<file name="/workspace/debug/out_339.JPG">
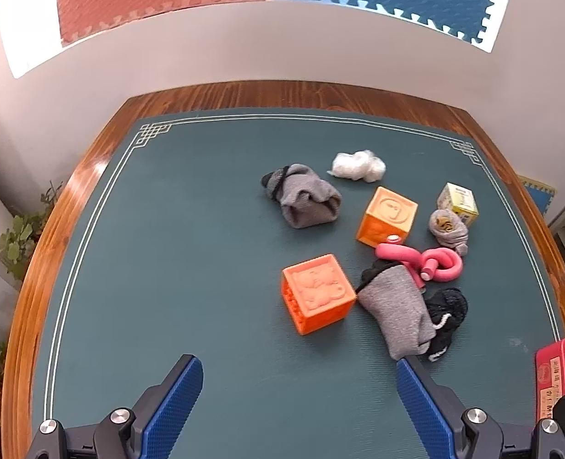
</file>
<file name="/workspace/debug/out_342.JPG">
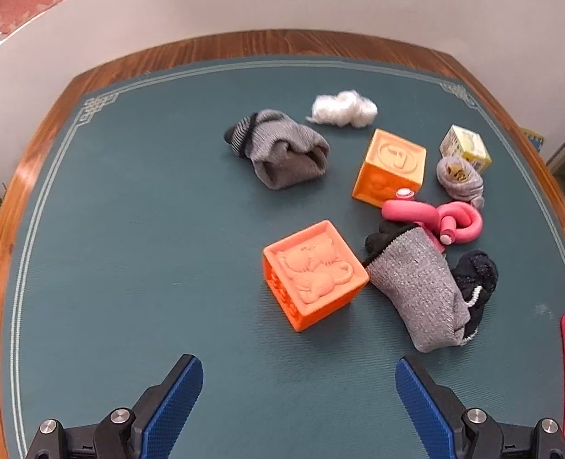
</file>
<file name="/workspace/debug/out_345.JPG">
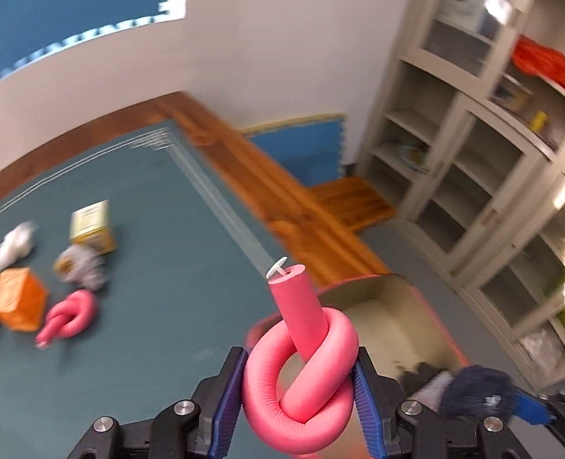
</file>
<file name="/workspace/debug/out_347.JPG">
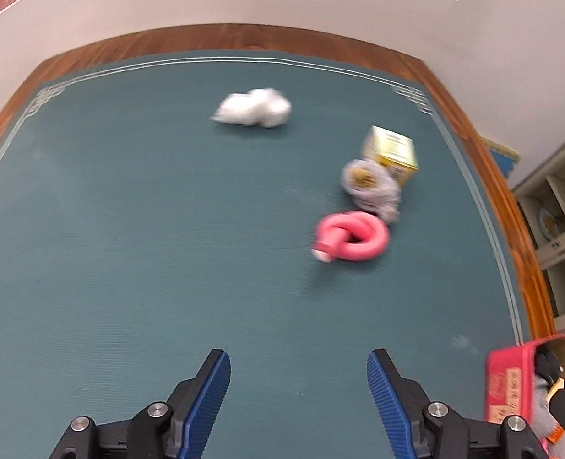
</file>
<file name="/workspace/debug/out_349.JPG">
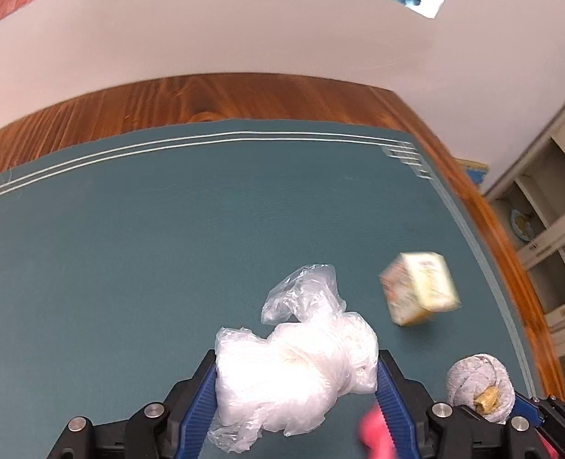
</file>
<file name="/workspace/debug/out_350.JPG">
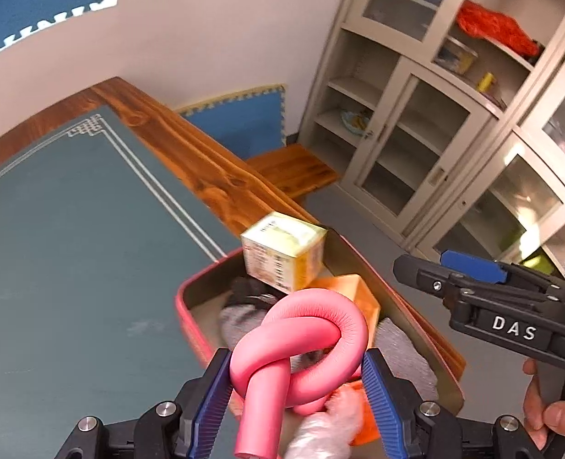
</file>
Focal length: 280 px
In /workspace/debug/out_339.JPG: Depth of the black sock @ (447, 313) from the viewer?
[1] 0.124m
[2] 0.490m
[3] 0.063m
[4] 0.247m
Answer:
[4]
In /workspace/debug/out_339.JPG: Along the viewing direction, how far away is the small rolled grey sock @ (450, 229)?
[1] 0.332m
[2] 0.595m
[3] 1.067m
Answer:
[1]
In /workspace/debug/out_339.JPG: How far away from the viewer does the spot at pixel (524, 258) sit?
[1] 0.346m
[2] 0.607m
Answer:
[1]
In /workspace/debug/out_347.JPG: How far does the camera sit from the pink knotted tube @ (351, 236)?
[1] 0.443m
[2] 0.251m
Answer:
[2]
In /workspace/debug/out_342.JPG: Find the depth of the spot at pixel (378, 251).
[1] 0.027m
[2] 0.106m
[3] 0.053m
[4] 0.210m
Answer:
[4]
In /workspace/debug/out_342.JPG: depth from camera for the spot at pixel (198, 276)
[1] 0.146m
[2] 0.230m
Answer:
[2]
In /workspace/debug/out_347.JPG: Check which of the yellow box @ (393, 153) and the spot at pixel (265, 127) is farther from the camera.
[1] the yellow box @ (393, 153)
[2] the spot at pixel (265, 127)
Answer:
[2]
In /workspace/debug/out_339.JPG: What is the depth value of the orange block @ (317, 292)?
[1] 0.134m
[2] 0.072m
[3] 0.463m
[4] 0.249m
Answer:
[4]
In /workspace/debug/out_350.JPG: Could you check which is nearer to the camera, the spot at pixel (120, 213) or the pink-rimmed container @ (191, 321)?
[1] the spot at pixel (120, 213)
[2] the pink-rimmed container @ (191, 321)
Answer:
[2]
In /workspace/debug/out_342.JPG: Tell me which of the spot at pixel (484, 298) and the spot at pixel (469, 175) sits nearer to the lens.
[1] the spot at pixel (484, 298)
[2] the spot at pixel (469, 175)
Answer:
[1]
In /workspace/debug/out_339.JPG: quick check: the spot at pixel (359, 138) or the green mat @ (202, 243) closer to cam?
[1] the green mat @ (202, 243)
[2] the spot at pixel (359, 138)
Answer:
[1]
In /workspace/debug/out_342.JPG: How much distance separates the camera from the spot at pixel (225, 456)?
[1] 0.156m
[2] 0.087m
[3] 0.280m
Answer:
[1]
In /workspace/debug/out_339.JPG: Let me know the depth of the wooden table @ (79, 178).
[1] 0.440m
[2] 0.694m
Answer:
[1]
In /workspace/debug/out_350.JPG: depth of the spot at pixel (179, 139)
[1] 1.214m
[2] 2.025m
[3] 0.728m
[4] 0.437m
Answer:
[4]
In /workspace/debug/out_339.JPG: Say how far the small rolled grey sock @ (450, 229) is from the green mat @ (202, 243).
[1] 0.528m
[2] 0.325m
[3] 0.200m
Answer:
[2]
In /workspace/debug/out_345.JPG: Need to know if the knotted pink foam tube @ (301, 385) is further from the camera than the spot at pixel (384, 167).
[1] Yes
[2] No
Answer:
[2]
